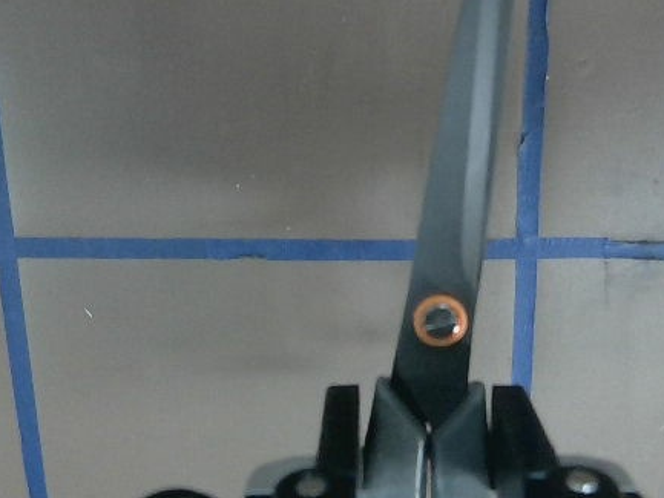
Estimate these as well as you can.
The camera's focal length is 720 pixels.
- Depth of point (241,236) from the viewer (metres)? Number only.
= 0.330
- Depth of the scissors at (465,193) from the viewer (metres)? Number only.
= 0.137
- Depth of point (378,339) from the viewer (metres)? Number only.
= 0.339
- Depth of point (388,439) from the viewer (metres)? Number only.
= 0.139
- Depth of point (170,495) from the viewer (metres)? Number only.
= 0.111
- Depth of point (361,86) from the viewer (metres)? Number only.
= 0.311
